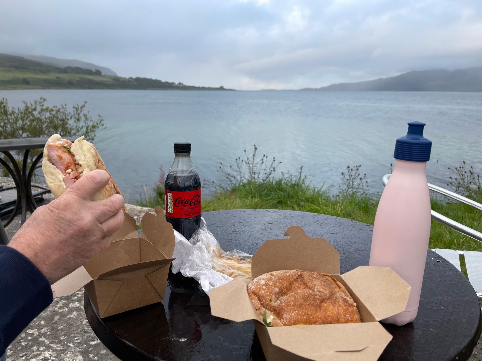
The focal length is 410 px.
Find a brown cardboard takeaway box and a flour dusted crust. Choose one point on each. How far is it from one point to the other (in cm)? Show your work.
Brown cardboard takeaway box: at (126, 267), depth ≈ 57.2 cm
Flour dusted crust: at (302, 298), depth ≈ 53.5 cm
Gap in the image plane ≈ 24.0 cm
Depth gap = 57.2 − 53.5 = 3.7 cm
Distance = √(gap in the image plane² + depth gap²) = √(24.0² + 3.7²) = 24.3 cm
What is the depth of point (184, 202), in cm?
73.9
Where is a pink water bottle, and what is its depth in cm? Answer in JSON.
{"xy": [404, 218], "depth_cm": 52.2}
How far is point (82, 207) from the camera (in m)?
0.524
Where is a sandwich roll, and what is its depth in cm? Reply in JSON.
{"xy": [73, 166], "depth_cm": 64.0}
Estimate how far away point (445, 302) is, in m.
0.625
